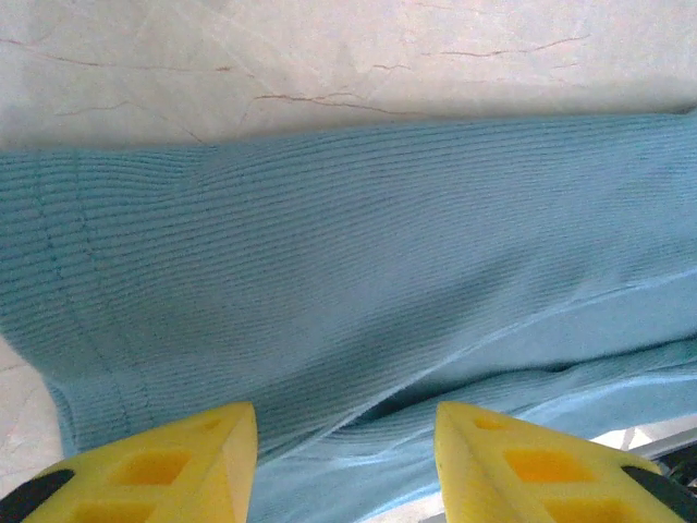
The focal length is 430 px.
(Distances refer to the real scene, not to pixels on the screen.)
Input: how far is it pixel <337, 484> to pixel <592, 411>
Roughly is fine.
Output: It comes to 16 cm.
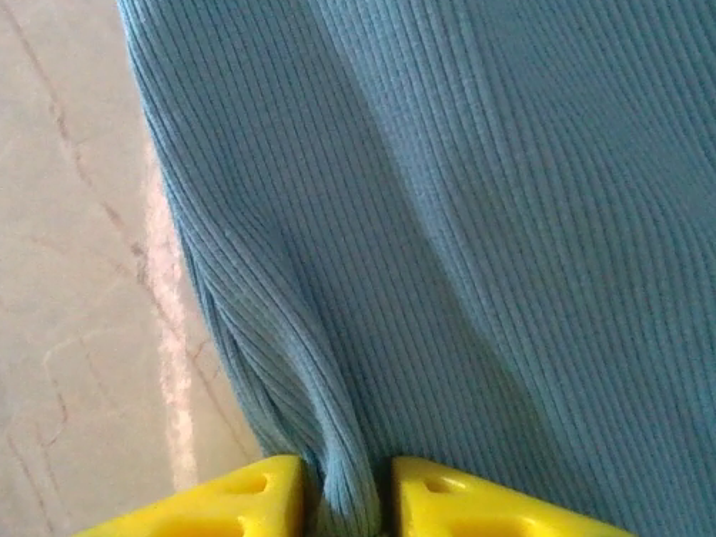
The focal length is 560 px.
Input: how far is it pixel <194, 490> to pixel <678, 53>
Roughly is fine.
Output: It comes to 9 cm.
